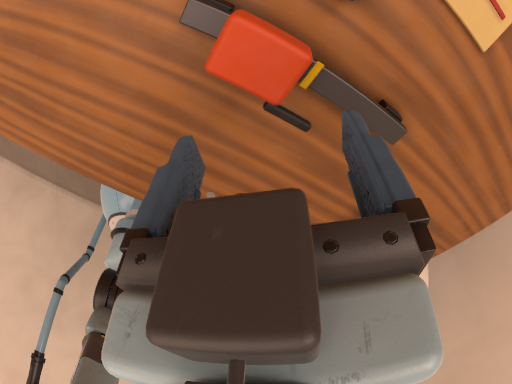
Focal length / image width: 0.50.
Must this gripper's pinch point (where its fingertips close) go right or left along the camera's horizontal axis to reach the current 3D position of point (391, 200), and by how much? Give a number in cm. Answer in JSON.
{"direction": "right", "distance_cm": 4.3}

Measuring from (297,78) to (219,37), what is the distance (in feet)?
0.28

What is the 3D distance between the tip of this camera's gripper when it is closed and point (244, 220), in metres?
0.11

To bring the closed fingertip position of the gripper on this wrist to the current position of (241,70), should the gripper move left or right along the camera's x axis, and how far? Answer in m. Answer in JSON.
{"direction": "left", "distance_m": 0.022}

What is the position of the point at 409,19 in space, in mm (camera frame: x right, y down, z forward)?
(195, -219, 230)

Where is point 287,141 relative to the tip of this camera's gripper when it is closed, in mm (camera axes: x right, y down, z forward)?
(44, -52, 258)

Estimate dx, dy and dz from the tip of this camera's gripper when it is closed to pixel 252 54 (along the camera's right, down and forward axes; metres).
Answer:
(-0.011, -0.096, 0.058)

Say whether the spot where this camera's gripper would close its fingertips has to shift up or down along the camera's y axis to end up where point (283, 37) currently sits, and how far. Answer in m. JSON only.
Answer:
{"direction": "up", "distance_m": 0.110}

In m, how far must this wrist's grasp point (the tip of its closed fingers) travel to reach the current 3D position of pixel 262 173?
0.32

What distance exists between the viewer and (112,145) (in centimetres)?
45.4

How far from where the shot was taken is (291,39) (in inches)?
8.30

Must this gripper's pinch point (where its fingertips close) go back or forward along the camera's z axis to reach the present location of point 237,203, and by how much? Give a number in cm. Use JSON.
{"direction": "back", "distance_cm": 9.9}

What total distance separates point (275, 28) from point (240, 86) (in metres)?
0.07

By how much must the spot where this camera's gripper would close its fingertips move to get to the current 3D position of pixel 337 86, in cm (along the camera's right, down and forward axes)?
(9.3, -9.9, 13.2)

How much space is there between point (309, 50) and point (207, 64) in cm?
10.1

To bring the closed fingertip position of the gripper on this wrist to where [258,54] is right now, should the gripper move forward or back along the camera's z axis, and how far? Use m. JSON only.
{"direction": "forward", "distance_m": 0.058}

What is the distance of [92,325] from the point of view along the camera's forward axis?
413mm

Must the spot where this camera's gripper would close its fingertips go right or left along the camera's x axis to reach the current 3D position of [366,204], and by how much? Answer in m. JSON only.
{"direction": "right", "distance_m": 0.044}

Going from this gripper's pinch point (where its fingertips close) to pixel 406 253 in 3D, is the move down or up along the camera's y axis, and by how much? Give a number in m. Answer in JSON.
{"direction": "down", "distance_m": 0.049}

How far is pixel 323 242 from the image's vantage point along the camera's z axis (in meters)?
0.07
